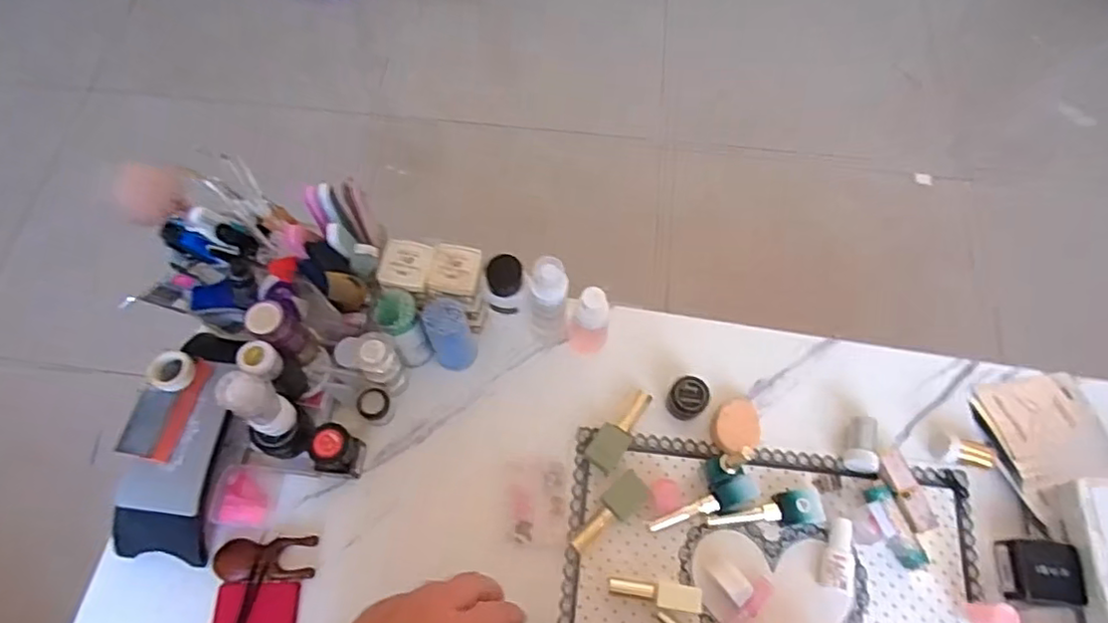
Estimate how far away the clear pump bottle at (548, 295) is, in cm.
61.2
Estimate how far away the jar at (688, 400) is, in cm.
63.5
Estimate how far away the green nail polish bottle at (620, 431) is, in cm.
63.1
